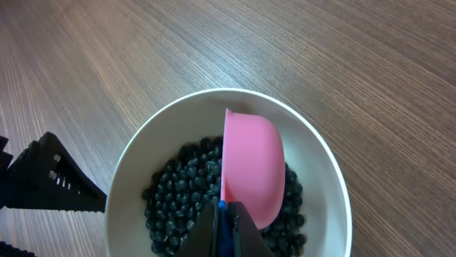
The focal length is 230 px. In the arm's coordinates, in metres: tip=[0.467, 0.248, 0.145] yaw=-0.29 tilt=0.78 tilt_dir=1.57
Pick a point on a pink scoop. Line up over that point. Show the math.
Pink scoop: pixel (254, 159)
Where the gripper would land: (225, 212)
Error right in the image ≈ 0.009 m
Error up in the image ≈ 0.026 m
Image right, in the arm's axes = (cos(yaw), sin(yaw)) = (cos(-0.29), sin(-0.29)) = (0.958, -0.286)
Image up, in the arm's axes = (-sin(yaw), cos(yaw)) = (0.286, 0.958)
Move = error right × image right + error up × image up = 0.009 × (0.958, -0.286) + 0.026 × (0.286, 0.958) = (0.016, 0.022) m
New position = tip + move = (0.467, 0.248) + (0.016, 0.022) = (0.483, 0.270) m
Length of the move = √(0.016² + 0.022²) = 0.027 m
Already lined up (within 0.02 m)? 0.027 ≥ 0.02, so no
